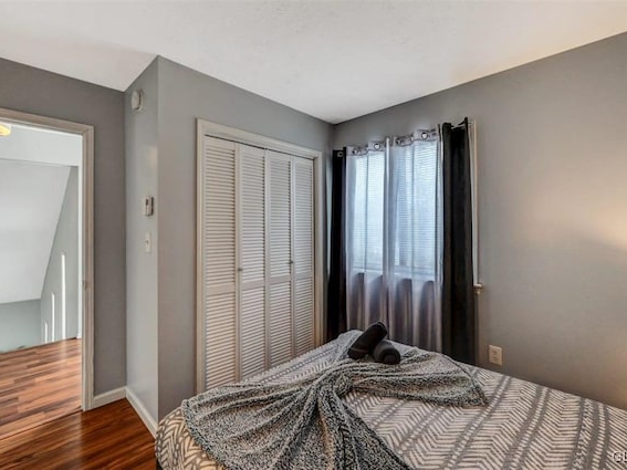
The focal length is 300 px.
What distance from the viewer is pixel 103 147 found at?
7.34 ft

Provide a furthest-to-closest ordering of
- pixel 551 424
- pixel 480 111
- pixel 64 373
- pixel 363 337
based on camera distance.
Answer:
1. pixel 64 373
2. pixel 480 111
3. pixel 363 337
4. pixel 551 424

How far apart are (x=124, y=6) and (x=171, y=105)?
563 mm

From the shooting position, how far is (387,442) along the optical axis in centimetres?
115

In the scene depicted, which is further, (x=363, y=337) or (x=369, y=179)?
(x=369, y=179)

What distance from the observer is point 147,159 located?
6.54 feet

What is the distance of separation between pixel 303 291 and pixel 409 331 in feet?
3.28

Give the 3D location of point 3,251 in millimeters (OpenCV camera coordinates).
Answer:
(-4446, 236, 4054)

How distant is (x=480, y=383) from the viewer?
1631 millimetres

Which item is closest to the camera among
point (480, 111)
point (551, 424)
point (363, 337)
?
point (551, 424)

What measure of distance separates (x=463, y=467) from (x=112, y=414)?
7.65ft

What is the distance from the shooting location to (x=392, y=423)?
1267 millimetres

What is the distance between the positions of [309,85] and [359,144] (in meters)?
0.86

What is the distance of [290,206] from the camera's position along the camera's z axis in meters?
2.76

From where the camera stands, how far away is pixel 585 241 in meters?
1.90

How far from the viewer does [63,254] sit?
4195mm

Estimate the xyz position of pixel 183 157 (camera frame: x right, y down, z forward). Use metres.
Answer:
(-0.89, -0.53, 1.98)

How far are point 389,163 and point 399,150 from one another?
5.0 inches

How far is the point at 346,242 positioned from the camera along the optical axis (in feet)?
9.81

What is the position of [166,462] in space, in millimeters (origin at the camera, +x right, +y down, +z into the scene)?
(-607, 937, 1201)

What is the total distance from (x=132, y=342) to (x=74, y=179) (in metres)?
2.87

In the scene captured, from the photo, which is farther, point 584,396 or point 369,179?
point 369,179

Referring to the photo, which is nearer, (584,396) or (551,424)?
(551,424)
